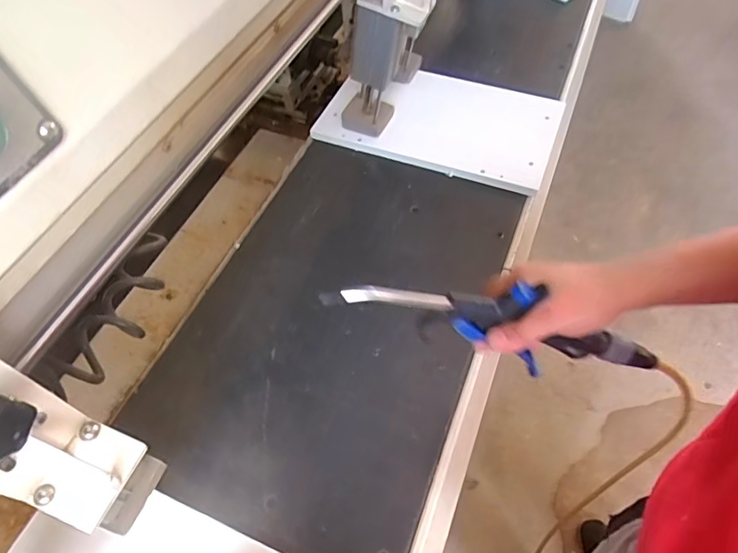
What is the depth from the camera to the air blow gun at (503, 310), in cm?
41.8
